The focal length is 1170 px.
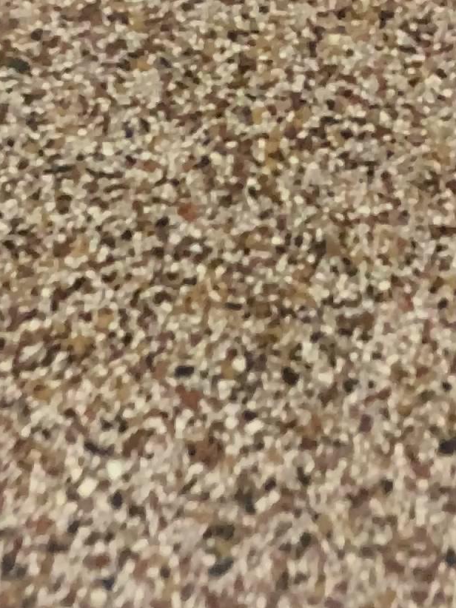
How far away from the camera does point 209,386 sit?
1.28 metres

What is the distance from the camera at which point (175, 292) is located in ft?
4.40

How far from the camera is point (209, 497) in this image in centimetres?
121

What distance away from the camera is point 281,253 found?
4.54 feet

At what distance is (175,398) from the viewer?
1.27 meters

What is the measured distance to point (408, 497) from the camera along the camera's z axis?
4.06ft

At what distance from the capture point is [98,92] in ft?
4.87

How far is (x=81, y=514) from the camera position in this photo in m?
1.19

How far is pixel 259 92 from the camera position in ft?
4.97
